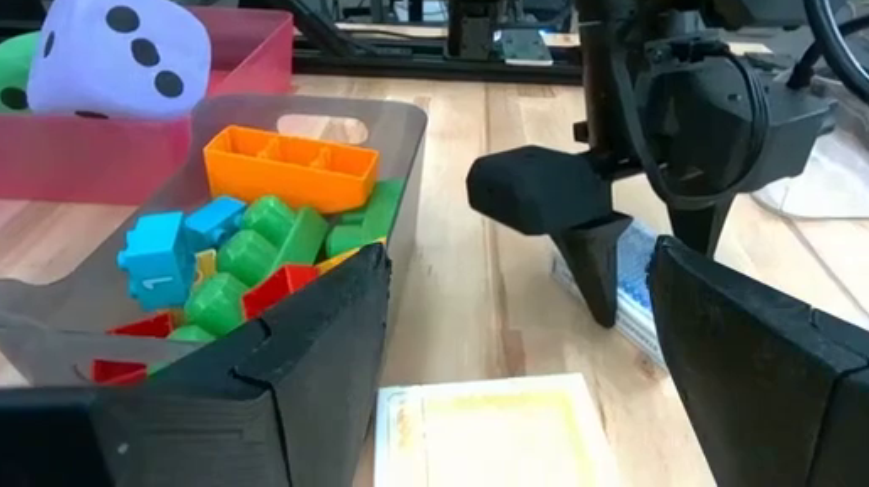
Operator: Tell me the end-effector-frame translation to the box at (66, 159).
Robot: left: 27.0 centimeters, down: 5.3 centimeters, forward: 23.2 centimeters
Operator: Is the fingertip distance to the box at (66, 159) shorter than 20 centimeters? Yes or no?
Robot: no
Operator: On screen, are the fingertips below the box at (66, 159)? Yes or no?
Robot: yes
